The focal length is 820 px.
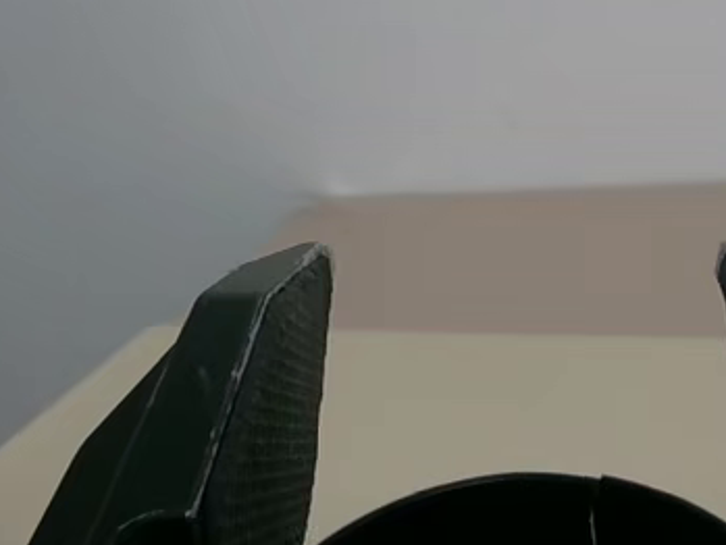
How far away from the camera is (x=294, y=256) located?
0.09m

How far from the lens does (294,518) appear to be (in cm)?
8.3

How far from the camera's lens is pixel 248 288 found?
0.262ft

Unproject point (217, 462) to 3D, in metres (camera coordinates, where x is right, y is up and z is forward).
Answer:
(-0.011, -0.014, 0.065)

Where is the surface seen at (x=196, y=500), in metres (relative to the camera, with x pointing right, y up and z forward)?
(-0.012, -0.016, 0.062)

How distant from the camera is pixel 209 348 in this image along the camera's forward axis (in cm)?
7.2

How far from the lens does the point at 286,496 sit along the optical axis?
3.15 inches

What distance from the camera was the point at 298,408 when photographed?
0.280 feet

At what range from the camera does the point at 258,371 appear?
0.243ft

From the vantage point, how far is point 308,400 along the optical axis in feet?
0.29

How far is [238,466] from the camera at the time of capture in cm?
6.8
